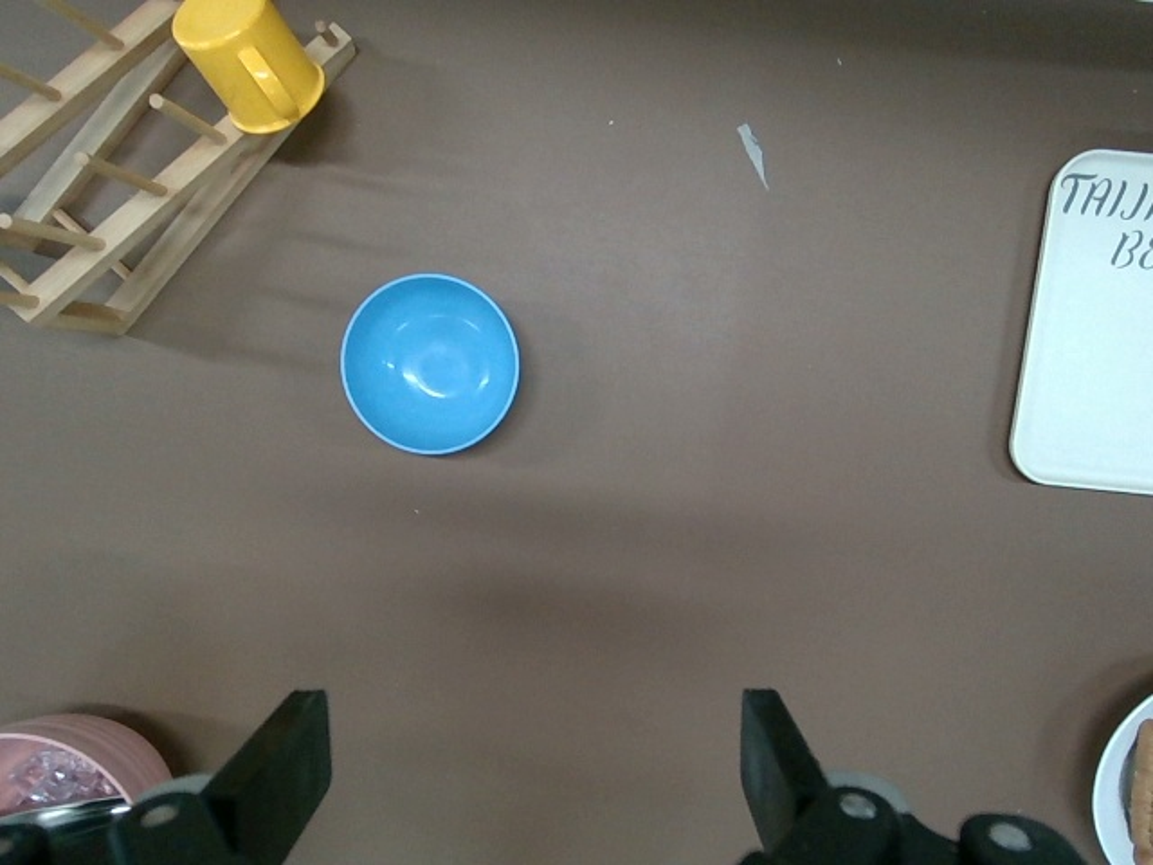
Operator: Can you estimate how wide the blue bowl actually is in cm? No need to be exact.
Robot: 13 cm
Operator: Depth estimate for the blue bowl, please. Measure in cm. No need to be exact.
Robot: 56 cm
